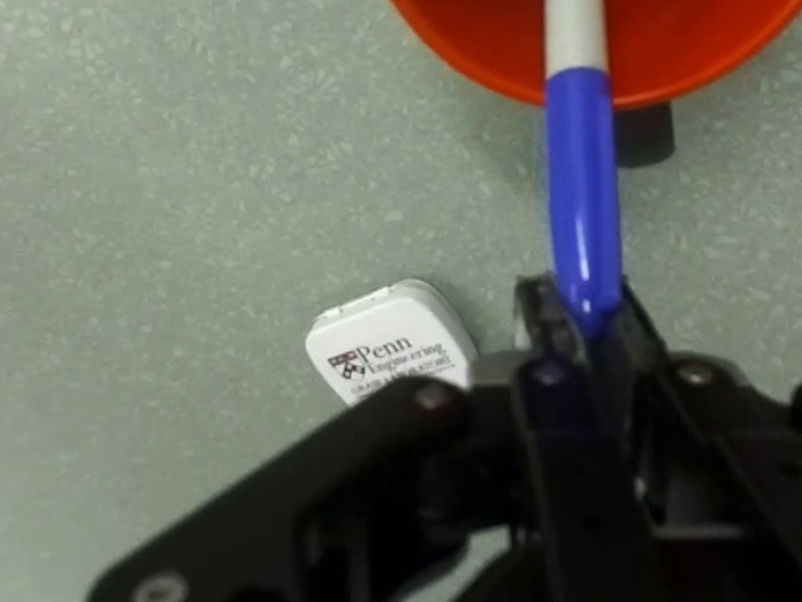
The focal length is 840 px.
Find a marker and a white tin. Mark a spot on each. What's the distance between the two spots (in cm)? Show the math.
Marker: pixel (578, 150), depth ≈ 16.2 cm
White tin: pixel (394, 345), depth ≈ 32.3 cm
Difference across the image ≈ 7.1 cm
Depth difference = 32.3 - 16.2 = 16.1 cm
Straight-line distance = sqrt(difference across the image^2 + depth difference^2) = sqrt(7.1^2 + 16.1^2) = 17.6 cm
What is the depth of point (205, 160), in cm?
31.2
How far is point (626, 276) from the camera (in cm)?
30.1
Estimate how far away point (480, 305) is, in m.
0.322
